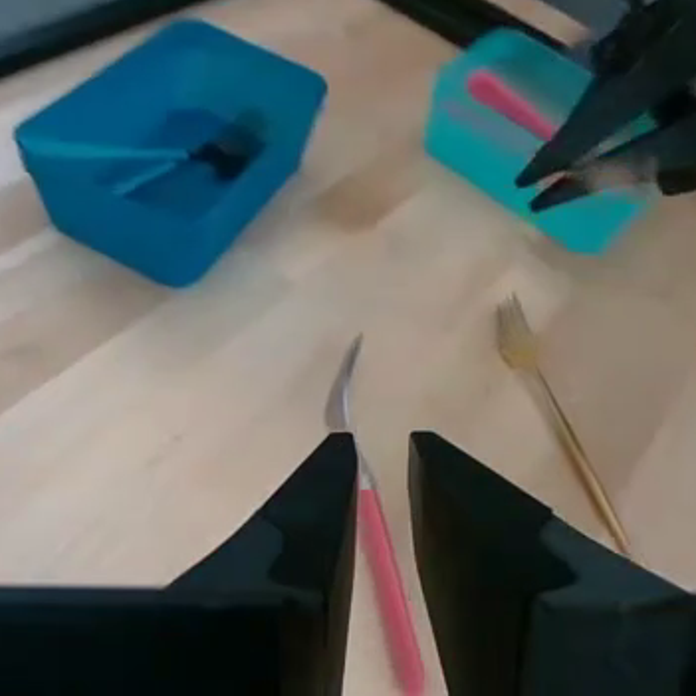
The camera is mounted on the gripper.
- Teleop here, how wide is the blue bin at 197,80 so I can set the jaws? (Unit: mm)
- Roughly 134 mm.
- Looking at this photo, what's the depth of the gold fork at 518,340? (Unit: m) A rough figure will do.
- Roughly 0.42 m.
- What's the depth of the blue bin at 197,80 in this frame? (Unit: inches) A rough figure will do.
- Roughly 19 in.
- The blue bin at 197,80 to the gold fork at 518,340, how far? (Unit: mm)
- Roughly 308 mm.
